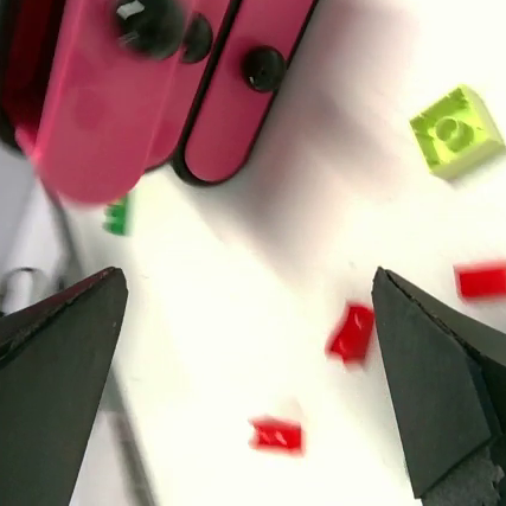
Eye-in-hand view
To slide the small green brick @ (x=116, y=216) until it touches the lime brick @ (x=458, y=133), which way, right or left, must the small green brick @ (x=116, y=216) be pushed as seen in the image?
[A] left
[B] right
[B]
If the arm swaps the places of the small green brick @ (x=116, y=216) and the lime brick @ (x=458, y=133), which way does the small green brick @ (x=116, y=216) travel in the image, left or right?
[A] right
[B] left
[A]
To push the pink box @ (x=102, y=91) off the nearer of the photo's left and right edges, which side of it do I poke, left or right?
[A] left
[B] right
[B]
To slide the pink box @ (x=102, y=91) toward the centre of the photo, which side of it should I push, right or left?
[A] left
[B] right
[A]
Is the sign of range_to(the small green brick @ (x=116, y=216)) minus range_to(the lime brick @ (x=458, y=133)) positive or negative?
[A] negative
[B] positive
[B]
